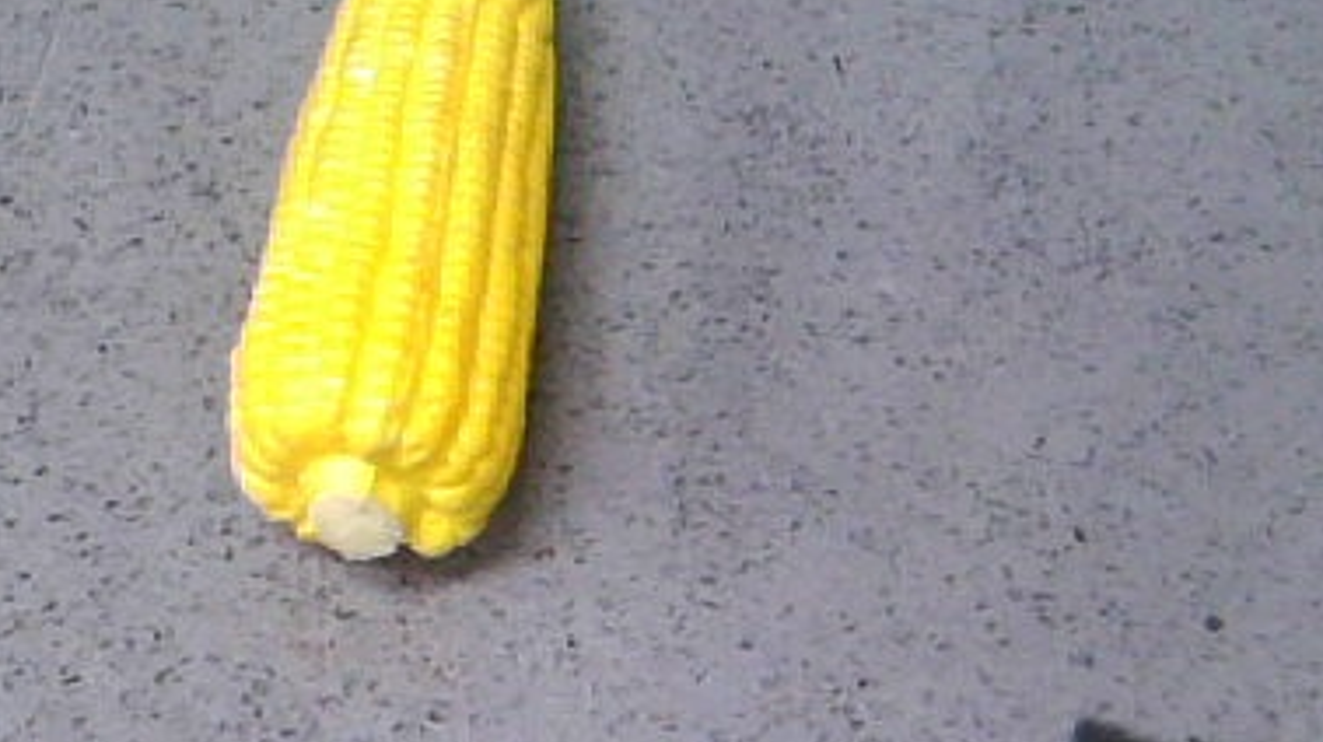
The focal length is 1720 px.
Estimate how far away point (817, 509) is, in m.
0.317
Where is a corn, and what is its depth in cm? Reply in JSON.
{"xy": [393, 299], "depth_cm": 28.4}
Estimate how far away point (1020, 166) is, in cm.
37.0
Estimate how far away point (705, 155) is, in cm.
36.9
